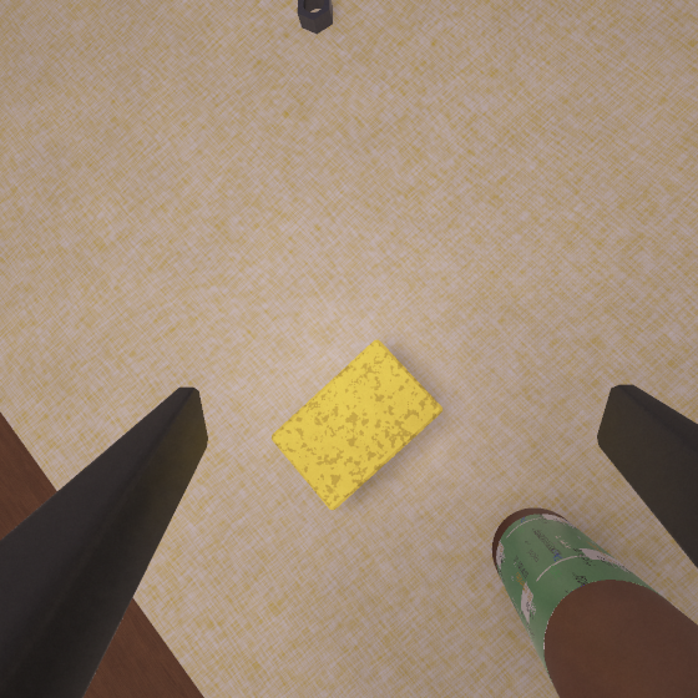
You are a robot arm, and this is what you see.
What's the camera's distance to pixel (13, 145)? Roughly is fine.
About 37 centimeters

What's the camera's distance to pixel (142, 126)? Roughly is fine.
About 36 centimeters

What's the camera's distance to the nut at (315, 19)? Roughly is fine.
About 33 centimeters

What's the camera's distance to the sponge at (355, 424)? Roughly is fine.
About 27 centimeters

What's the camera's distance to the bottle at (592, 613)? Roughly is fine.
About 16 centimeters

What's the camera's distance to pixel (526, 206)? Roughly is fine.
About 31 centimeters

